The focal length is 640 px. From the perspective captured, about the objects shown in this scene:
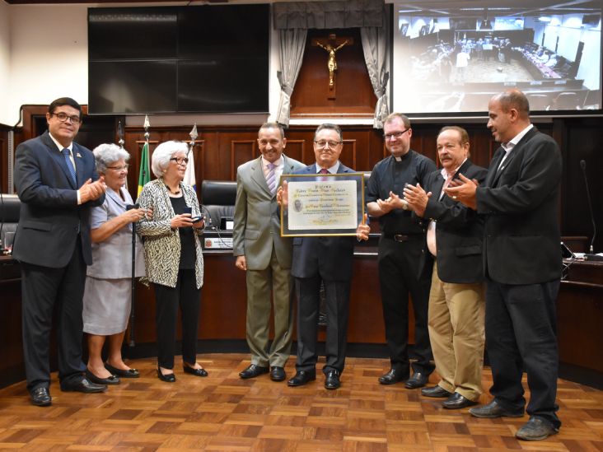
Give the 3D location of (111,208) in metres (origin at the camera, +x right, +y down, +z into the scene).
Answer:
(-1.11, -0.10, 3.76)

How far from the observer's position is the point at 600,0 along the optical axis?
7.82 meters

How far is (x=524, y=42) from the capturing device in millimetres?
8000

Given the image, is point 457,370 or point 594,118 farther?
point 594,118

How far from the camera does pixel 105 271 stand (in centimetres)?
374

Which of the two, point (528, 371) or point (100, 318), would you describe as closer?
point (528, 371)

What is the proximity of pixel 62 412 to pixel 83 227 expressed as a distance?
967mm

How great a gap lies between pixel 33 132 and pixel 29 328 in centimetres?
609

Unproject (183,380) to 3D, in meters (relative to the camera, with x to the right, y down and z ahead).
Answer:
(-0.71, 0.94, 3.88)

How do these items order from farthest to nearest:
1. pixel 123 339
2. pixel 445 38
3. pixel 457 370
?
pixel 445 38 > pixel 123 339 > pixel 457 370

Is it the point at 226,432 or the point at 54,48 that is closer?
the point at 226,432

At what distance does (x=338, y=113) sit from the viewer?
8422mm

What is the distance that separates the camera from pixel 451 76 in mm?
8164

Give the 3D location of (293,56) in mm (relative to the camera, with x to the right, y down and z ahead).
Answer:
(-101, -2196, 8305)

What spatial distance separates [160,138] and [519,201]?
21.6ft

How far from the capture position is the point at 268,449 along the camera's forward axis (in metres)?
2.59

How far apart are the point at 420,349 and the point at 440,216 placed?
3.16ft

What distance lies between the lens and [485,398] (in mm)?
3496

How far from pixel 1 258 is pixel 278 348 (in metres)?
1.69

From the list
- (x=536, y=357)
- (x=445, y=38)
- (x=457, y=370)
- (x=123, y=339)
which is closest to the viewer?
(x=536, y=357)

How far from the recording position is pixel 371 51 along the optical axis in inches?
324

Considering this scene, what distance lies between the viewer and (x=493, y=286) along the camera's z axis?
2998 millimetres

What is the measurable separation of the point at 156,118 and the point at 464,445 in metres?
6.96
